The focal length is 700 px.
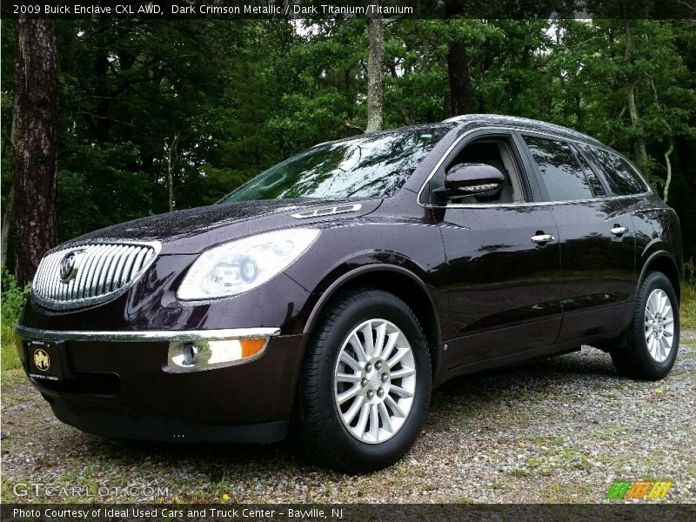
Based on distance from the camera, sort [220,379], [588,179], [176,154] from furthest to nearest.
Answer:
[176,154]
[588,179]
[220,379]

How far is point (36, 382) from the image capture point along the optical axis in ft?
10.9

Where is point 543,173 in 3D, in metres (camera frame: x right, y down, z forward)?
(1.34, -0.60, 4.78)

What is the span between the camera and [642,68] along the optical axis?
1945 centimetres

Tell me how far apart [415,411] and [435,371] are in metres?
0.33

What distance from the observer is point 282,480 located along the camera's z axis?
319 cm

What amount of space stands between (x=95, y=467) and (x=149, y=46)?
20247 mm

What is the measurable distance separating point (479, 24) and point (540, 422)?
1404cm

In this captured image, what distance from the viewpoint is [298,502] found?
294 cm

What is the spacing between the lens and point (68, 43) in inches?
685

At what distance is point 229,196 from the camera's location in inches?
190

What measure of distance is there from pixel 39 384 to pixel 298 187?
6.07 ft

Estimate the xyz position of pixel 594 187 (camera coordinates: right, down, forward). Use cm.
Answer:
(188, -56, 529)

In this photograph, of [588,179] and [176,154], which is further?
[176,154]

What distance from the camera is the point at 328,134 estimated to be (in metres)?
21.6

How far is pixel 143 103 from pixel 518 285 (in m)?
22.4

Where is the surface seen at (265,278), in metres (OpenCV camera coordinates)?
(-0.35, 0.08, 2.94)

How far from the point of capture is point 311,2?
18328 millimetres

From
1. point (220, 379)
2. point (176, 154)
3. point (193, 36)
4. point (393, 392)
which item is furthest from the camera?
point (176, 154)

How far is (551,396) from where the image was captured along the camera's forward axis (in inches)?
199

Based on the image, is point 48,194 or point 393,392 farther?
point 48,194

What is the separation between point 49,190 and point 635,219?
8400 mm

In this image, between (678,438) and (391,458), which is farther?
(678,438)
